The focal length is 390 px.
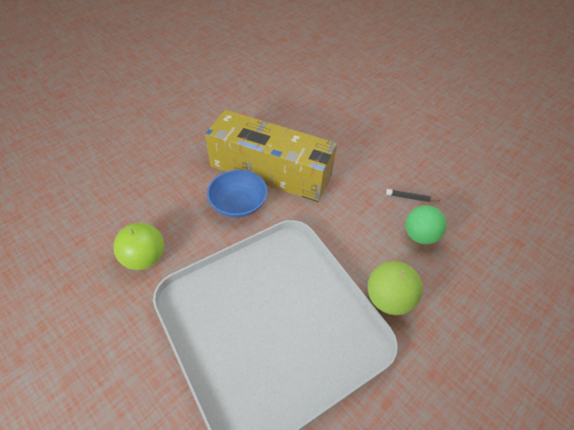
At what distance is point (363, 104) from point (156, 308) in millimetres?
556

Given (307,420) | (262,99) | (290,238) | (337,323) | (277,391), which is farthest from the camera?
(262,99)

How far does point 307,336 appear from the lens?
1.620 ft

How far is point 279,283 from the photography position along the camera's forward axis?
538 millimetres

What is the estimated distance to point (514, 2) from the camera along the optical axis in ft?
3.620

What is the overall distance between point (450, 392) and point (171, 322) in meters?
0.348

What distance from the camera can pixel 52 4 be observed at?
1.013 m

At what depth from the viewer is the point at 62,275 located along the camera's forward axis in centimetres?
53.9

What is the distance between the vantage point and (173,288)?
529mm

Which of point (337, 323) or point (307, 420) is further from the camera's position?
point (337, 323)

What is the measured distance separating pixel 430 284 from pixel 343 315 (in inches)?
5.30

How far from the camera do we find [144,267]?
0.524 metres

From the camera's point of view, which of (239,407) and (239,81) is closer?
(239,407)

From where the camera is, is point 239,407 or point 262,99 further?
point 262,99

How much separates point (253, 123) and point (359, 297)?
31.9 centimetres

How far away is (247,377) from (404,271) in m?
0.224

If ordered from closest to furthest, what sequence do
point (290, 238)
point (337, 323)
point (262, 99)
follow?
point (337, 323) < point (290, 238) < point (262, 99)

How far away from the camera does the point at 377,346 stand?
489 millimetres

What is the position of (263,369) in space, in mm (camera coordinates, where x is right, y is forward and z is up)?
(-28, 467, -184)

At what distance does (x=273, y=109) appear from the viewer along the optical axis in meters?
0.775

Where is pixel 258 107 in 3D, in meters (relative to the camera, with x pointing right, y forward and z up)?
(-0.056, 0.779, 0.214)

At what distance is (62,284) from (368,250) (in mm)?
427

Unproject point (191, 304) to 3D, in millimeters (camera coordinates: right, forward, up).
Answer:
(-125, 515, -117)
